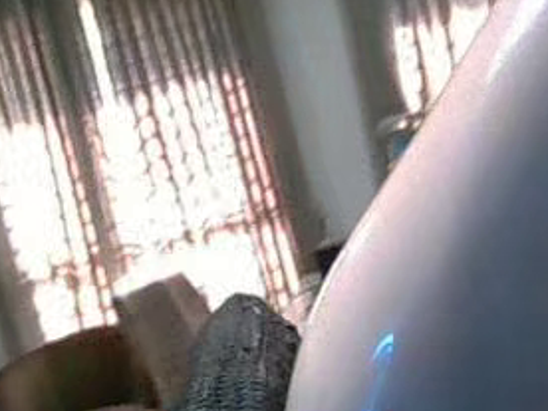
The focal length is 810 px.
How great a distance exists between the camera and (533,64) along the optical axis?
66 millimetres

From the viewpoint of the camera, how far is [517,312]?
0.062 meters

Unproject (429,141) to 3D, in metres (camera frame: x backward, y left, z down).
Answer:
(-0.072, -0.014, -0.006)

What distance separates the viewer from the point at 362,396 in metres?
0.063

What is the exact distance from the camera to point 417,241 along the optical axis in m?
0.066

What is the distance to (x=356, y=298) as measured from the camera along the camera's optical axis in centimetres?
6.8

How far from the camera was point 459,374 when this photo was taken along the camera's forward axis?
0.061 m

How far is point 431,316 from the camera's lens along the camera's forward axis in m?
0.063

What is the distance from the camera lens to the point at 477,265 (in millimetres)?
63

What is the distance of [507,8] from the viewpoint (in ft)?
0.239

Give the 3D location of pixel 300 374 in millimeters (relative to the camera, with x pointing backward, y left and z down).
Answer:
(-69, -2, 15)

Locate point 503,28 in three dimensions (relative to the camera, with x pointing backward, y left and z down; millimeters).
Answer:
(-71, -20, -15)
